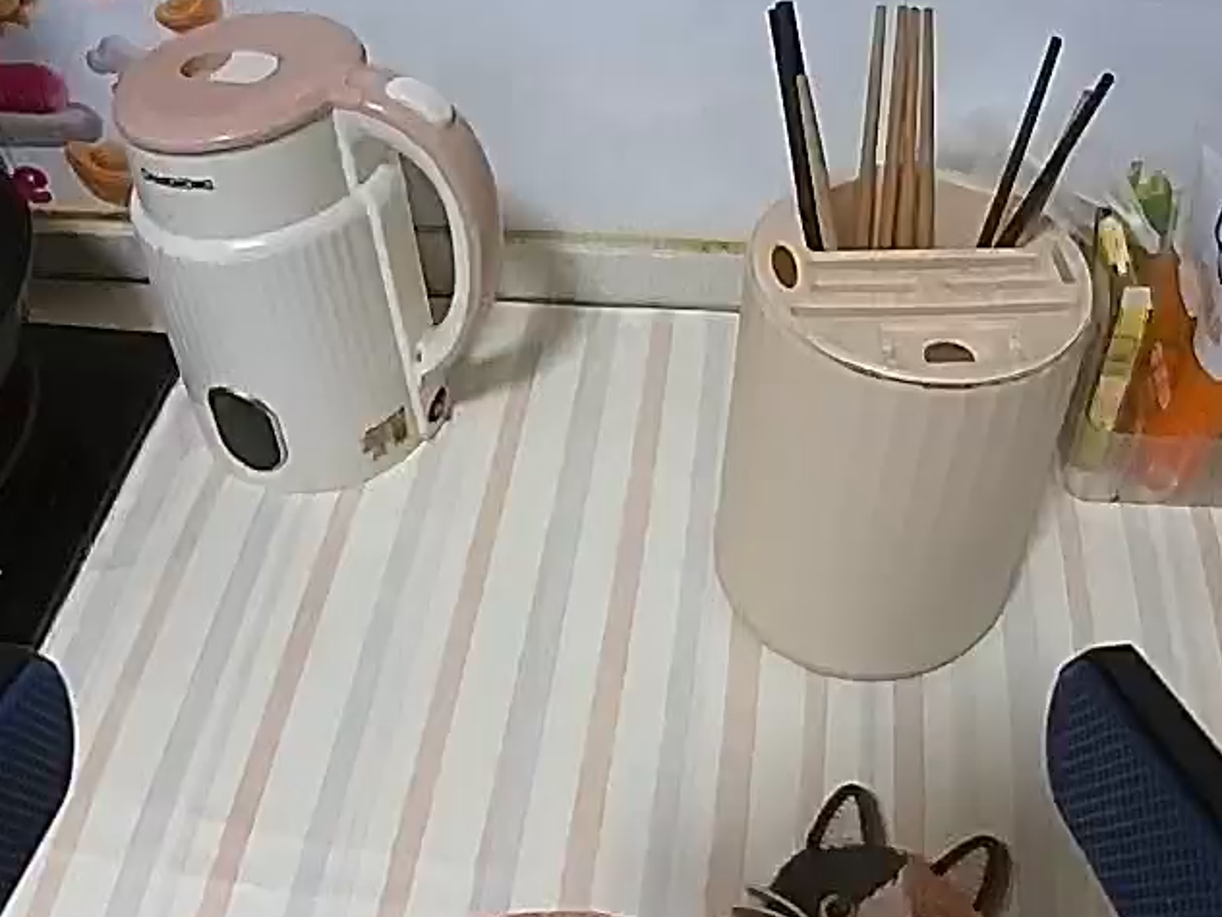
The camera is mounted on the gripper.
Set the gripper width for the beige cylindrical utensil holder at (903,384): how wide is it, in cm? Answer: about 14.0 cm
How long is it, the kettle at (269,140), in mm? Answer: about 255 mm
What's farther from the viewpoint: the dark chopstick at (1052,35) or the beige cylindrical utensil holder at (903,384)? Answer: the dark chopstick
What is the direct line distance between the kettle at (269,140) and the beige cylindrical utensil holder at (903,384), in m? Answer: about 0.295 m
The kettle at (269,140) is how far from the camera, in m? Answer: about 0.520 m
